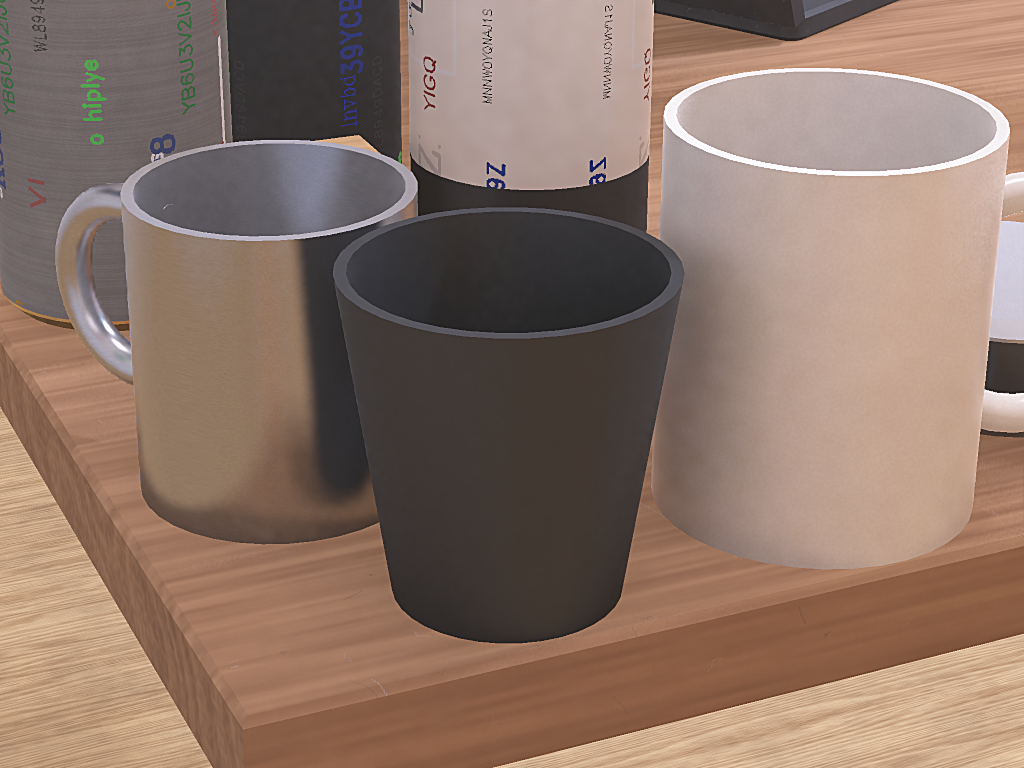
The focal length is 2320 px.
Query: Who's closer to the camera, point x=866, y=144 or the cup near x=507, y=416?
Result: cup near x=507, y=416
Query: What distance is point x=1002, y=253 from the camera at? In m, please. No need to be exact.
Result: 0.67
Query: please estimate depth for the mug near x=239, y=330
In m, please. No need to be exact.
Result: 0.56
